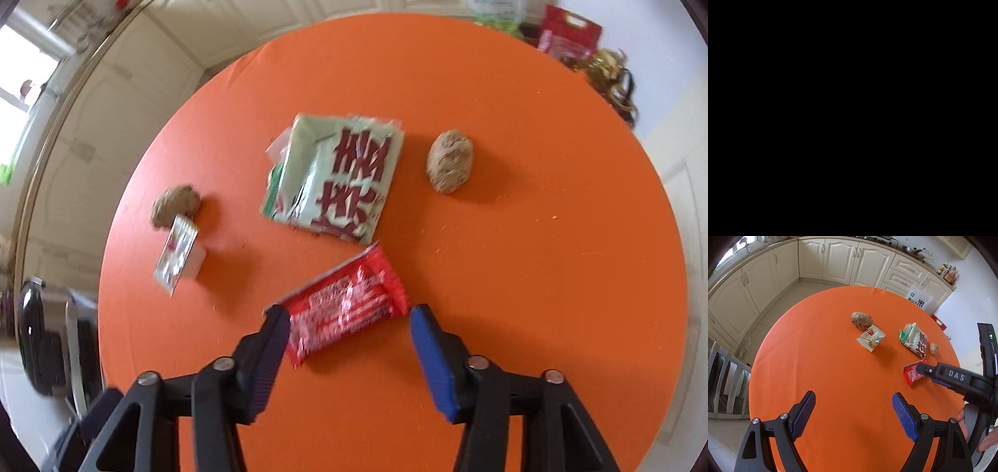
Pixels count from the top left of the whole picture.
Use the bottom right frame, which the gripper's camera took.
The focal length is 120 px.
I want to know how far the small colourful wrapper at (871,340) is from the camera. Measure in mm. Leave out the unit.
220

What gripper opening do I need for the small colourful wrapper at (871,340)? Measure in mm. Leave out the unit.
36

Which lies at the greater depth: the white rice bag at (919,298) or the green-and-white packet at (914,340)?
white rice bag

